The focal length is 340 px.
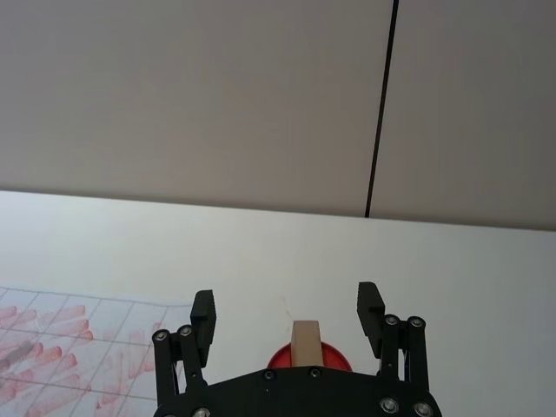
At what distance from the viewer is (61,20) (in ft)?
1.15

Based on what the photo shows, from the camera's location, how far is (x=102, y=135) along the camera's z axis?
0.41 m

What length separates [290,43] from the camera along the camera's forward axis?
1.088 ft

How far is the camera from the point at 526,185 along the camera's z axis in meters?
0.37

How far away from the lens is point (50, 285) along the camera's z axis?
13.53 inches

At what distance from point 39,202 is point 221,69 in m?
0.30

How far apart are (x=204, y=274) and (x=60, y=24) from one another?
0.30 metres

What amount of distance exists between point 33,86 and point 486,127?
1.657 feet

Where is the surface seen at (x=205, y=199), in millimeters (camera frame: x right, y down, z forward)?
(-95, -12, 439)

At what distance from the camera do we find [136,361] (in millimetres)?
283

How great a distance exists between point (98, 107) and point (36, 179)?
162 mm

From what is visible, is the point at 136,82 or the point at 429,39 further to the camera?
the point at 136,82

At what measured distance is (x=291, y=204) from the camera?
0.42 m

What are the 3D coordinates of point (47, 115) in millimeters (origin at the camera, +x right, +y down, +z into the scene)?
(-284, -113, 412)

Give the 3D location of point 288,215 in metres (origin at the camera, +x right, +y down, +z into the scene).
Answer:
(0.011, 0.009, 0.417)

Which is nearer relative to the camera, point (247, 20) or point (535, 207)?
point (247, 20)

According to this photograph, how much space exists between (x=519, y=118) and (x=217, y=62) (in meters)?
0.31

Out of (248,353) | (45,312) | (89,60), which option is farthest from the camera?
(89,60)

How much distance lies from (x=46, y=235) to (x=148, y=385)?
23.9cm

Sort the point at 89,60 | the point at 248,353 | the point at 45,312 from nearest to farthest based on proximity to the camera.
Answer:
the point at 248,353 → the point at 45,312 → the point at 89,60

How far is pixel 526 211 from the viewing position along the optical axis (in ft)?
1.26

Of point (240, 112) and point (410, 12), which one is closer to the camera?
point (410, 12)

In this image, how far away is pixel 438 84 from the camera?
332 millimetres
